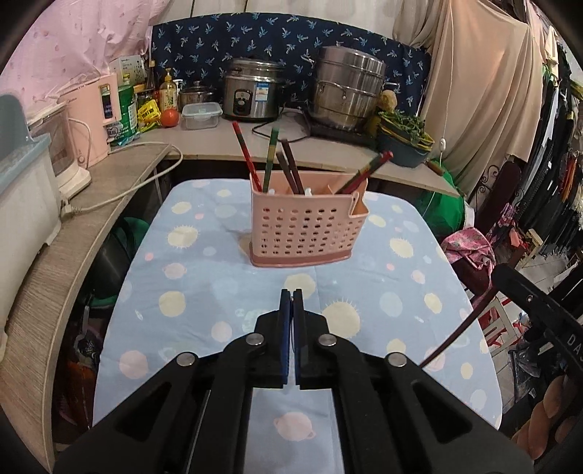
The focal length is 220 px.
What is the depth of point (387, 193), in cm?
84.6
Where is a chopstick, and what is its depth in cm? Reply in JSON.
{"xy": [284, 142], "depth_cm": 22.6}
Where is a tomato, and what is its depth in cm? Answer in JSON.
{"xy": [168, 119], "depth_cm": 66.8}
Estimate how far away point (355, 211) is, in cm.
37.3
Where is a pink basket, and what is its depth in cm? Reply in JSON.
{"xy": [296, 231], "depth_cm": 32.7}
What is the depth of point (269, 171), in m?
0.240
